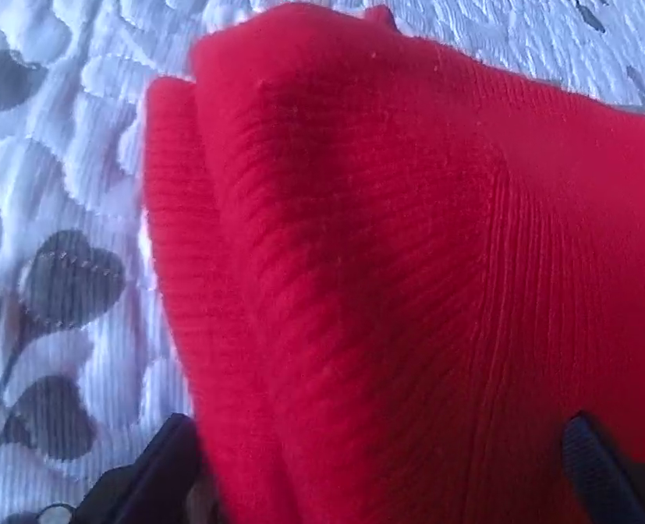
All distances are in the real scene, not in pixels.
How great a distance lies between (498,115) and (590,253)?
0.058m

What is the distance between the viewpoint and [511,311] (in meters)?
0.114

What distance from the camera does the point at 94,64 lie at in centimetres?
12.4

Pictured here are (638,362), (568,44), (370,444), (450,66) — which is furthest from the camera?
(568,44)

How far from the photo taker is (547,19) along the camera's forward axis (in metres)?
0.253

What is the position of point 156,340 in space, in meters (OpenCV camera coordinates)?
(-0.039, 0.018, 0.107)

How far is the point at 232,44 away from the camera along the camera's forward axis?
112 mm

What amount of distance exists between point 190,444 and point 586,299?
11.7 cm

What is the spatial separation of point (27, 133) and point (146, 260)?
0.050 m

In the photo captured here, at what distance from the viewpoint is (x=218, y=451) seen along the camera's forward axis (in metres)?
0.094

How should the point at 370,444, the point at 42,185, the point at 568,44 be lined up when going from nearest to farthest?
the point at 370,444, the point at 42,185, the point at 568,44

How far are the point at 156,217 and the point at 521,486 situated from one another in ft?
0.356

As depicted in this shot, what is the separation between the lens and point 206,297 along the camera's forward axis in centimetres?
10.1

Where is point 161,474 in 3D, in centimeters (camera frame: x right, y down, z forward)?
(-3.3, 4.1, 8.4)

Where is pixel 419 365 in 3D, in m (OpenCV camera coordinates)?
(0.020, 0.021, 0.096)

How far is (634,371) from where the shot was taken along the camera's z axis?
129 millimetres

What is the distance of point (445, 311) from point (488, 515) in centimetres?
4.9

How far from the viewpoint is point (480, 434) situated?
0.099 m

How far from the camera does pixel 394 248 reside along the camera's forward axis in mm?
104

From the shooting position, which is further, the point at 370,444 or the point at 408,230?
the point at 408,230

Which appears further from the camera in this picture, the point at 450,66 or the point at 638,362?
the point at 450,66

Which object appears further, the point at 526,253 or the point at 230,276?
the point at 526,253

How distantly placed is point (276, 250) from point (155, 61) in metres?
0.084
